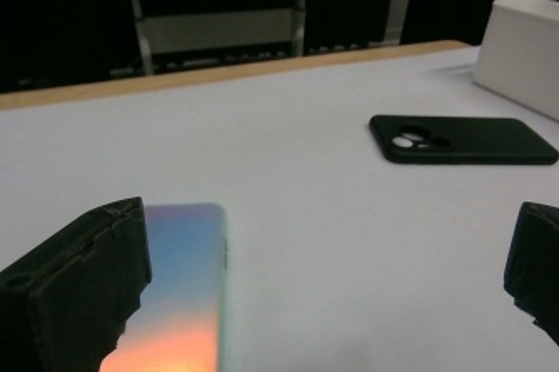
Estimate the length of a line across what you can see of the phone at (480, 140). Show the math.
Physical size ≈ 16.4 cm
Endpoints: (375, 138), (546, 142)
Size in pixels = √((546 - 375)² + (142 - 138)²) = 171 px
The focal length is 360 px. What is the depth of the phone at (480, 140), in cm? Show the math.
Depth = focal length · physical size / size in pixels = 360 · 16.4 / 171 = 34.5 cm
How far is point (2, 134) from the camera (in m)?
0.312
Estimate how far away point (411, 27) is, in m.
1.490
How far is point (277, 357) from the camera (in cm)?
17.4
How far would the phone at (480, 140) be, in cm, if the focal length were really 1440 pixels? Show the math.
Depth = focal length · physical size / size in pixels = 1440 · 16.4 / 171 = 138.1 cm
